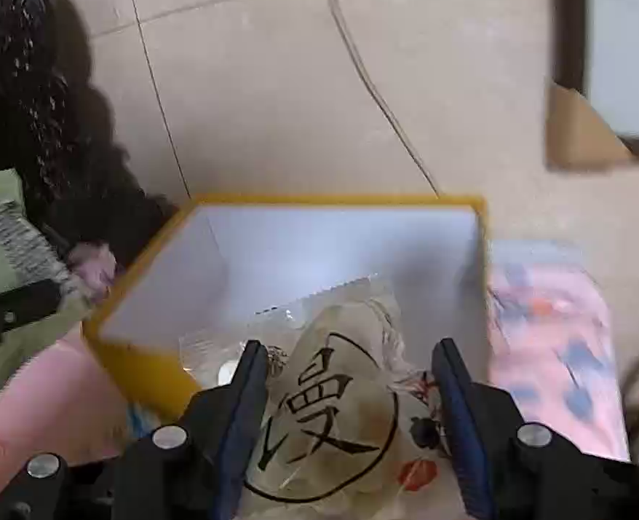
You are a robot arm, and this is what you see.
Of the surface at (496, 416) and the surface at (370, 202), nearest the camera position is the surface at (496, 416).
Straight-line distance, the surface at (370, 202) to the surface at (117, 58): 15.4 inches.
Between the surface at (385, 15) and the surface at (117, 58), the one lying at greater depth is the surface at (117, 58).
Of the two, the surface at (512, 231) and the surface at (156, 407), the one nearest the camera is the surface at (156, 407).
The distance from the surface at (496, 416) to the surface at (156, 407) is 14.3 inches.
